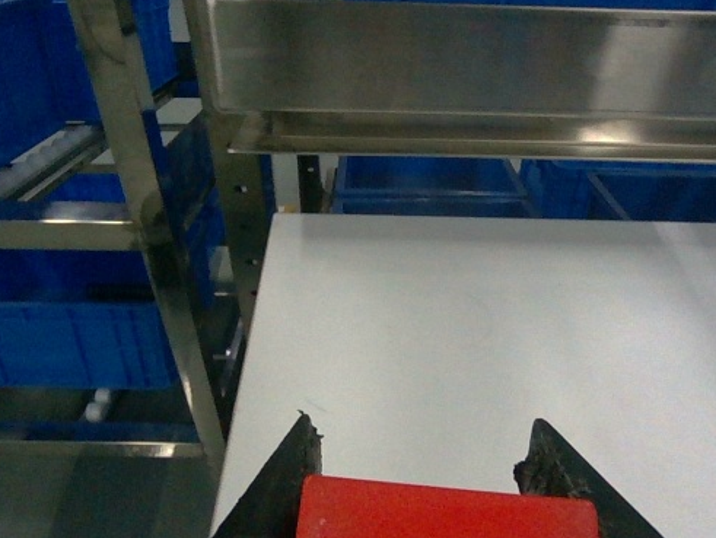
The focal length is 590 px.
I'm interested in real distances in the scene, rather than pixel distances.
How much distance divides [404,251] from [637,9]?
0.230m

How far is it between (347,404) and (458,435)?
7.1 centimetres

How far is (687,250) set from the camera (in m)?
0.486

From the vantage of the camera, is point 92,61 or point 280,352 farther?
point 92,61

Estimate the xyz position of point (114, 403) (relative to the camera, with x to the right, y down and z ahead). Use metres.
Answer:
(-0.417, 0.231, 0.991)

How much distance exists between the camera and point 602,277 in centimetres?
45.6

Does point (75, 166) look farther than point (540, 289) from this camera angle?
Yes

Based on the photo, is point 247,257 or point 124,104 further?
point 247,257

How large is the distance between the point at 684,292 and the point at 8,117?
2.503ft

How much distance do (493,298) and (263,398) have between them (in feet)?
0.611

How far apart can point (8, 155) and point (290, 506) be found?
0.805m

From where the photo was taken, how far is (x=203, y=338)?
0.746m

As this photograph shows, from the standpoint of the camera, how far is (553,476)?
0.256 feet

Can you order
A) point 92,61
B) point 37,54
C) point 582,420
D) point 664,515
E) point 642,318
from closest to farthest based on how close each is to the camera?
point 664,515
point 582,420
point 642,318
point 92,61
point 37,54

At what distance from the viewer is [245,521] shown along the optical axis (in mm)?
66

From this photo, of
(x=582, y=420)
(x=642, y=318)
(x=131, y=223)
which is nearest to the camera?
(x=582, y=420)

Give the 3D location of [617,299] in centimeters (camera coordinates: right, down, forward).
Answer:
(19.7, 2.4, 43.9)

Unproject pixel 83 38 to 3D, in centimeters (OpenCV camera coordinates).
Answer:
(-22.4, -18.8, 49.1)

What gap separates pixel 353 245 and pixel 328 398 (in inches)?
6.10

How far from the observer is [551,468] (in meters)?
0.079

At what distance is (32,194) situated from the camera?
28.49 inches

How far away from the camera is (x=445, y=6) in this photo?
360 millimetres

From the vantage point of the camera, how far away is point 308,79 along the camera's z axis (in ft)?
1.282
